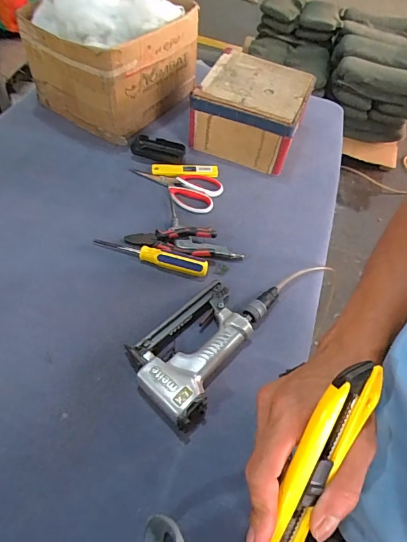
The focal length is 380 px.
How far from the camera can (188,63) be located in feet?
2.851

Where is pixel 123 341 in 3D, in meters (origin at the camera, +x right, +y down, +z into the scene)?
(-0.114, 0.102, 0.553)

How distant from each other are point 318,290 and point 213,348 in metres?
0.239

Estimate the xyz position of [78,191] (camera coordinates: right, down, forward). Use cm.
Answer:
(-24.0, -15.2, 73.1)

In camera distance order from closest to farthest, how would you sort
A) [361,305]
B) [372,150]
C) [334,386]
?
[334,386]
[361,305]
[372,150]

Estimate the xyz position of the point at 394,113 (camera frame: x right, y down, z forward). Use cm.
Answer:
(93.0, -77.0, 179.8)

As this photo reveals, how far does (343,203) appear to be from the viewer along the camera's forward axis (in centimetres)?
182.6

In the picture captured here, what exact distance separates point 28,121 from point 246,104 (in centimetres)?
49.1

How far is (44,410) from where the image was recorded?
49.6cm

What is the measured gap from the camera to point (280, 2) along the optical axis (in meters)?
2.126

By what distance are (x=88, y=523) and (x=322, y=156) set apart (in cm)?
80.3

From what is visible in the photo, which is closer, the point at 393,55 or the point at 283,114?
the point at 283,114

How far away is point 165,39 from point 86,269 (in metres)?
0.486

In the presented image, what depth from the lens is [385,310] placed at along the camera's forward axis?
0.306 meters

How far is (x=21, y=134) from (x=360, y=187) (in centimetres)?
158.7

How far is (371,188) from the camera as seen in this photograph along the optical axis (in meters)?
1.880

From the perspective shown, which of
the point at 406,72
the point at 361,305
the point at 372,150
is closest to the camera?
the point at 361,305

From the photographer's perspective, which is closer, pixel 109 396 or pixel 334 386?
pixel 334 386

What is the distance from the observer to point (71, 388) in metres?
0.515

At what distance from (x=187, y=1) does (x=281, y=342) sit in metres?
0.733

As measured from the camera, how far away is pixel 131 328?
1.863 ft

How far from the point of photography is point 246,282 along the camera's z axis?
636 millimetres

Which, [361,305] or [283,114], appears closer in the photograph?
[361,305]
